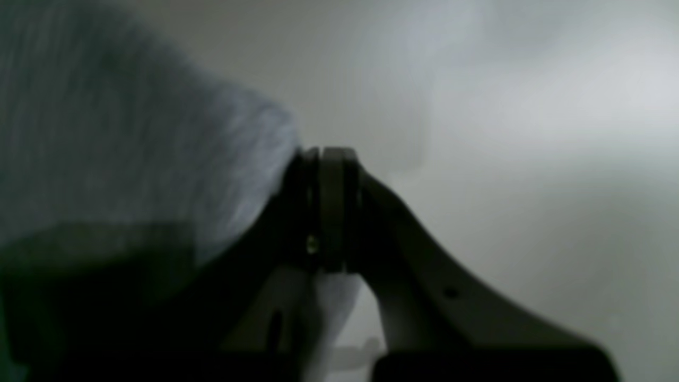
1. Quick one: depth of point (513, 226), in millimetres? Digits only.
141
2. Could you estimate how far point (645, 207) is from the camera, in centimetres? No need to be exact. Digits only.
16
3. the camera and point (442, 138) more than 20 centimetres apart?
no
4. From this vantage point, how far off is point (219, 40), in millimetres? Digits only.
112
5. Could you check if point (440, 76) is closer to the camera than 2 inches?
no
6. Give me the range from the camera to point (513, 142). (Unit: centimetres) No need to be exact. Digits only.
14
